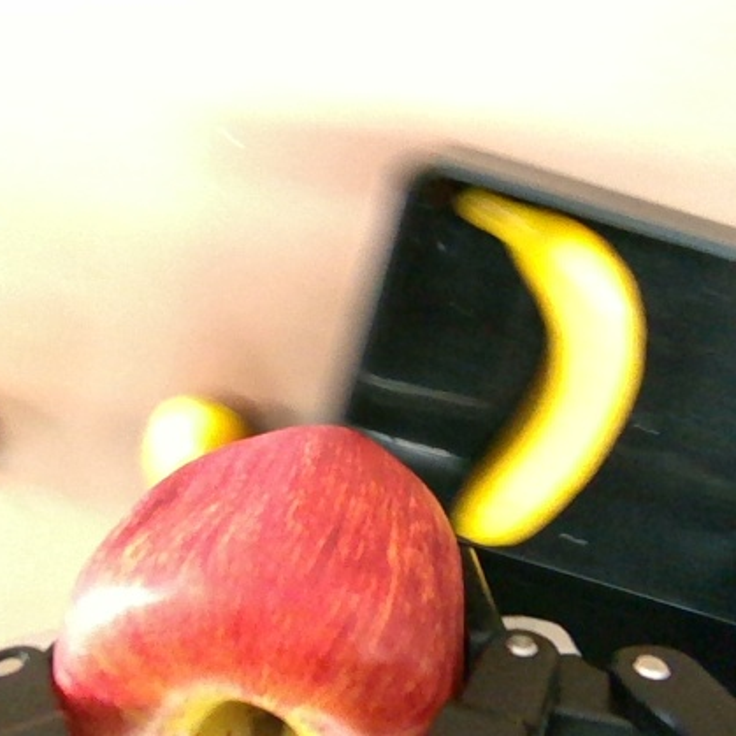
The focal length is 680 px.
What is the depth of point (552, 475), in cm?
33.5
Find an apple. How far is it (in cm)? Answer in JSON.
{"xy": [266, 580], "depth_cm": 9.4}
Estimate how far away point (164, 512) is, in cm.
10.7
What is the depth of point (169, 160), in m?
0.34
